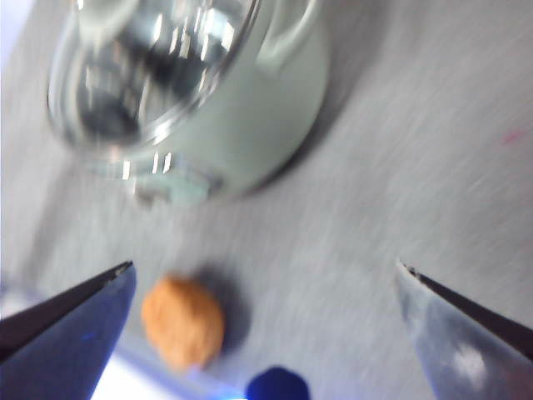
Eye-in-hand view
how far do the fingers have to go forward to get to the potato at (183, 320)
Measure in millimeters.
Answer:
152 mm from the fingertips.
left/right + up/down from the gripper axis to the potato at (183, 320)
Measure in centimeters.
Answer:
Move 7.5 cm left and 13.6 cm down.
